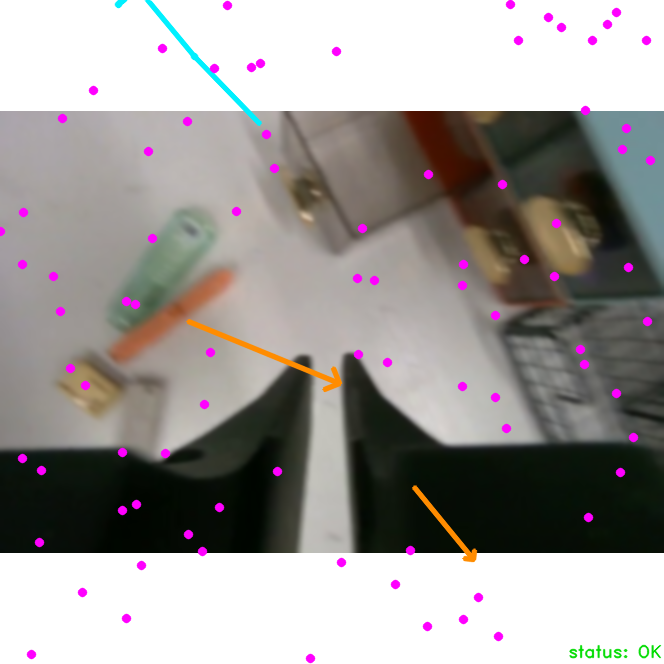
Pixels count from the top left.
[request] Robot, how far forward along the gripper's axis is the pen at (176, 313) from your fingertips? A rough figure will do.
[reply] approx. 94 millimeters
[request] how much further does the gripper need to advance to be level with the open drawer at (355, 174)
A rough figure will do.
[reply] approx. 187 millimeters
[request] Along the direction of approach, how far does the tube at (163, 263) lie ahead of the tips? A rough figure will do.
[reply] approx. 125 millimeters
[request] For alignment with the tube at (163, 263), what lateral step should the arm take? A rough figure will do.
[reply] left by 106 millimeters
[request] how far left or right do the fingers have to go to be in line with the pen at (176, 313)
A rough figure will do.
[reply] left by 94 millimeters
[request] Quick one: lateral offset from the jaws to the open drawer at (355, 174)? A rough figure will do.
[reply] right by 14 millimeters
